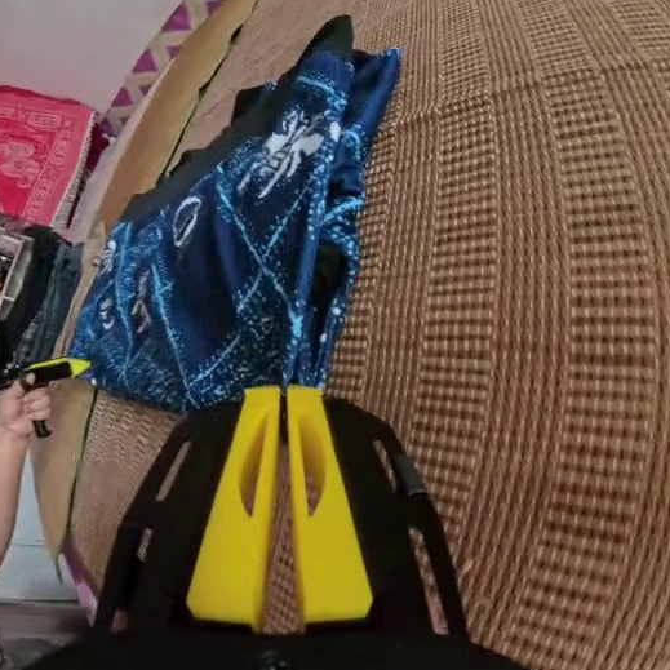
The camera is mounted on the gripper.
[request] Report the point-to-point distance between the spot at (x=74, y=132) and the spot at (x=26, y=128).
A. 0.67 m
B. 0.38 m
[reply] B. 0.38 m
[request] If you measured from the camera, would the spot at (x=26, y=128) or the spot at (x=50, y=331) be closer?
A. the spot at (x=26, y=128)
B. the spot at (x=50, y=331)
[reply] B. the spot at (x=50, y=331)
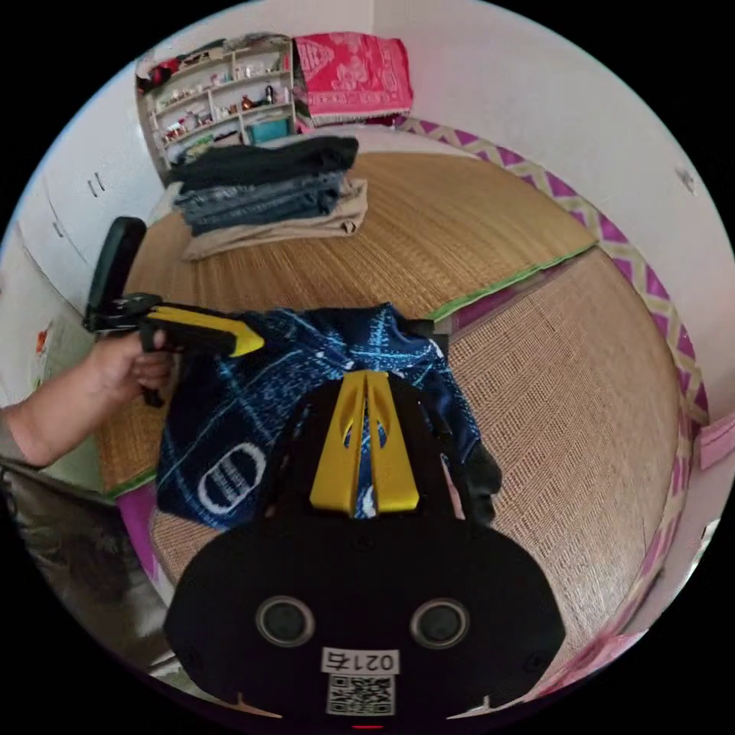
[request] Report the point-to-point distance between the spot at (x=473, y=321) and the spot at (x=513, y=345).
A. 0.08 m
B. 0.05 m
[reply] A. 0.08 m
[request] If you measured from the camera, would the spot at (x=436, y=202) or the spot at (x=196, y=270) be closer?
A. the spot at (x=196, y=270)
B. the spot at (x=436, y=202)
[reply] A. the spot at (x=196, y=270)
